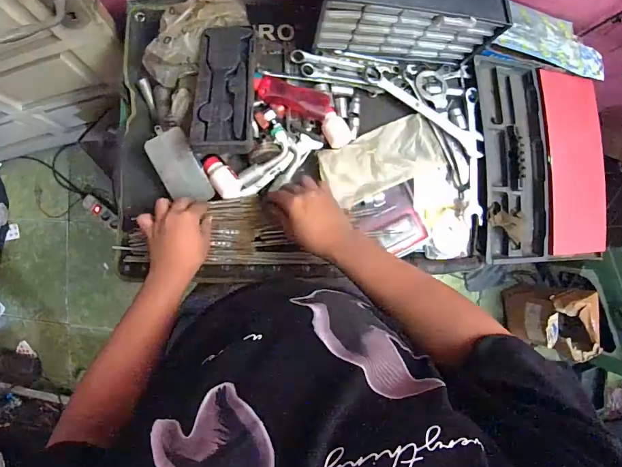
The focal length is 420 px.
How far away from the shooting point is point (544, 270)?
1.575 metres

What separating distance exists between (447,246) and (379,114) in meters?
0.261

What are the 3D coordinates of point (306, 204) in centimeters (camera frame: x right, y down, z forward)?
(-0.6, -3.9, 57.2)

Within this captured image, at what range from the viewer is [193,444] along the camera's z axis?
251mm

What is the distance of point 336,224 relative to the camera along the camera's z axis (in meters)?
0.561

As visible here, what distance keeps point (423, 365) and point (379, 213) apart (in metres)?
0.370

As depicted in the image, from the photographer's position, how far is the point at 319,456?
0.797 ft

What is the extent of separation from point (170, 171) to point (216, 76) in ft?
0.548

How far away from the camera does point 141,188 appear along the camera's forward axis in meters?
0.644

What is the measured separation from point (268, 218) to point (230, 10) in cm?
36.1

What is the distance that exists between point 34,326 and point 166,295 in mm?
1268

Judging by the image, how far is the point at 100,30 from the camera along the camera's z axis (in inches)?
24.83

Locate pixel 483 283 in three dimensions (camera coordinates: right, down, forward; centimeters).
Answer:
(67.9, 19.4, 153.6)

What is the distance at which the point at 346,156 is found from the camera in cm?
68.3

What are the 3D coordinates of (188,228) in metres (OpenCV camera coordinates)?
(-0.166, -0.006, 0.555)

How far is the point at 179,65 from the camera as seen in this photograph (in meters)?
0.640

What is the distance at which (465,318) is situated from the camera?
44.6 centimetres

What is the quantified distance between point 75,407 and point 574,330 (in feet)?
5.225
